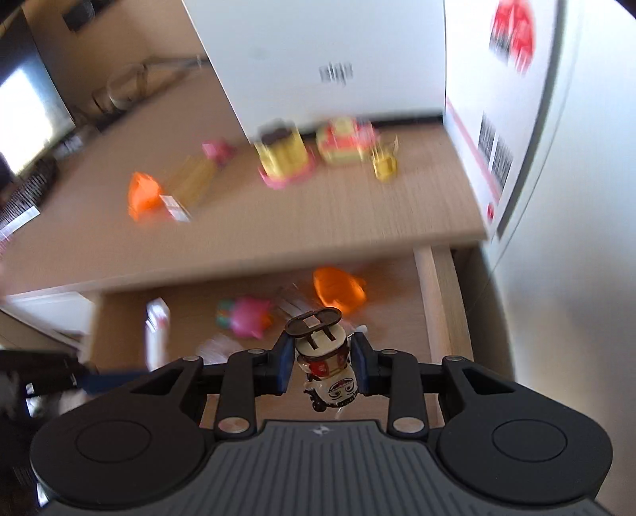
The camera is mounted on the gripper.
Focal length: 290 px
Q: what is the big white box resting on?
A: The big white box is resting on the wooden desktop.
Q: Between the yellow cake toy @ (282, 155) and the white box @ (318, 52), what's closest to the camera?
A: white box
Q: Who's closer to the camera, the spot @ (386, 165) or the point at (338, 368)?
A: point at (338, 368)
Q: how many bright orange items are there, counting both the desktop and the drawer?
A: two orange items
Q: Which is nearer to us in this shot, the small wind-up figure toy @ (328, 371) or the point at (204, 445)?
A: point at (204, 445)
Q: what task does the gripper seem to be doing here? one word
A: tidying
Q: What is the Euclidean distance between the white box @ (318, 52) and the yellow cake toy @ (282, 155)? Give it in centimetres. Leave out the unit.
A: 9.8
